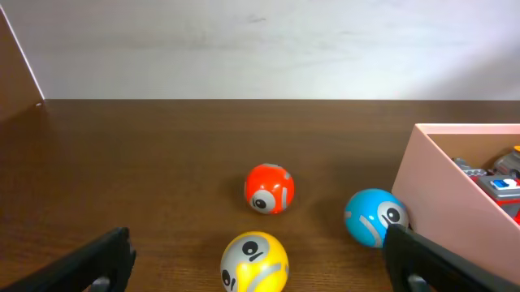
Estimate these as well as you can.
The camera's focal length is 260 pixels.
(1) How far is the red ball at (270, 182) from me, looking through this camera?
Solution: 11.4 in
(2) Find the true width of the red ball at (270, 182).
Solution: 2.2 in
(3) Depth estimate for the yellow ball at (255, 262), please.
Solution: 8.0 in
